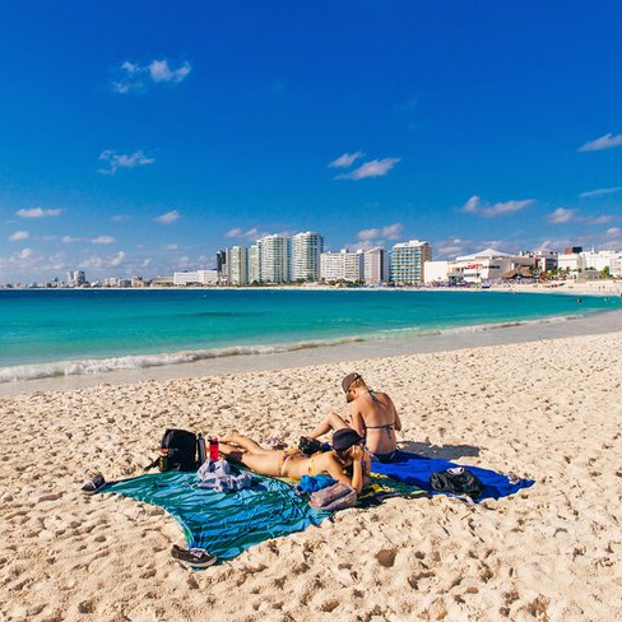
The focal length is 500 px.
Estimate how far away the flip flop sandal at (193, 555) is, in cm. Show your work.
Edges: (170, 553), (217, 560)
Actual size ~ 33.0 cm
Size in the image = sqrt((217 - 170)**2 + (560 - 553)**2) = 48 px
Depth = focal length * actual size / size in the image = 500 * 33.0 / 48 = 343.8 cm
